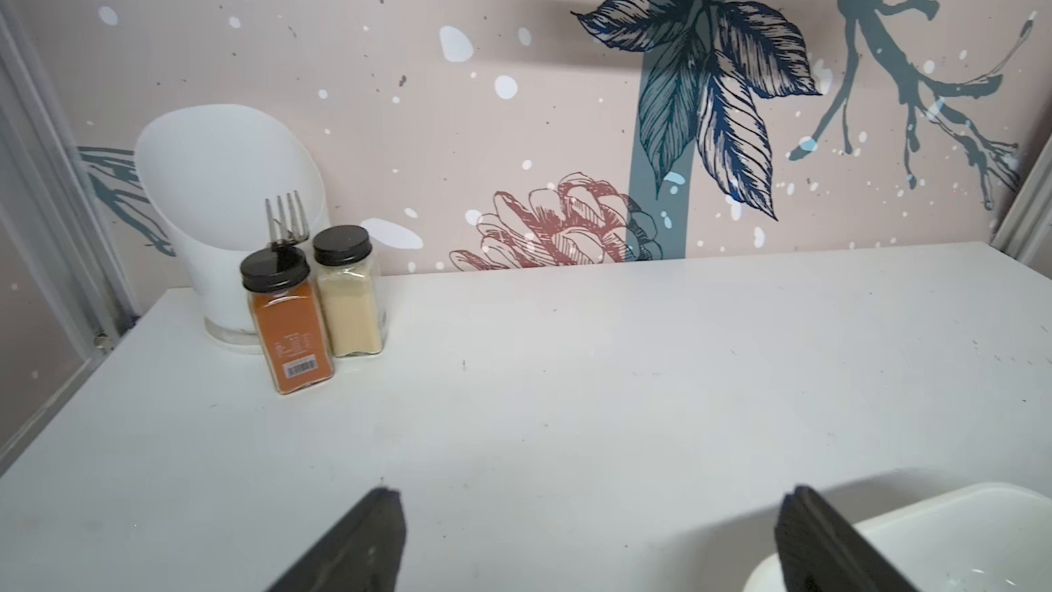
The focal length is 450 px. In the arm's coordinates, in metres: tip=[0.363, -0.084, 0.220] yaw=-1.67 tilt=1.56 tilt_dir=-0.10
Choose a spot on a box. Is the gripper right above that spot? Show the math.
Box: pixel (935, 516)
Spot straight below the gripper: below the image
Offset right in the image: about 0.226 m
Offset up in the image: about 0.114 m
Image right, in the arm's axes = (cos(yaw), sin(yaw)) = (cos(-1.67), sin(-1.67)) = (-0.099, -0.995)
Image up, in the arm's axes = (-sin(yaw), cos(yaw)) = (0.995, -0.099)
Move = offset right * image right + offset up * image up = 0.226 * (-0.099, -0.995) + 0.114 * (0.995, -0.099) = (0.091, -0.236) m
Target = tip + move = (0.363, -0.084) + (0.091, -0.236) = (0.454, -0.320) m
Distance to move = sqrt(0.091^2 + (-0.236)^2) = 0.253 m
Lined up (within 0.02 m)? 0.253 >= 0.02, so no
